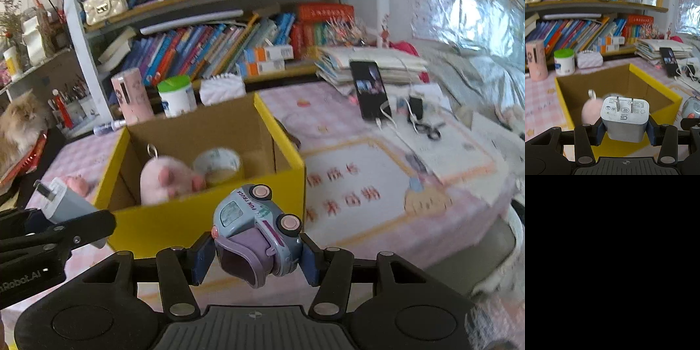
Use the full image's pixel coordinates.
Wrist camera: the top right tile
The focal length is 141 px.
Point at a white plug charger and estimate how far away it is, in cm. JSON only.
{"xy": [625, 119], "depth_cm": 11.5}
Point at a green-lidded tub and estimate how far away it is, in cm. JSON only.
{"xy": [564, 62], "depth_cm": 54.4}
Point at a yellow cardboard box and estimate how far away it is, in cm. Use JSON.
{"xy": [664, 88], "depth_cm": 34.4}
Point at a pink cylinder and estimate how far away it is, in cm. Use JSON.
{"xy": [537, 60], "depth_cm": 47.6}
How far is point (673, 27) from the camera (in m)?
1.343
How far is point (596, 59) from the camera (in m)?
0.649
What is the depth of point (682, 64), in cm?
69.0
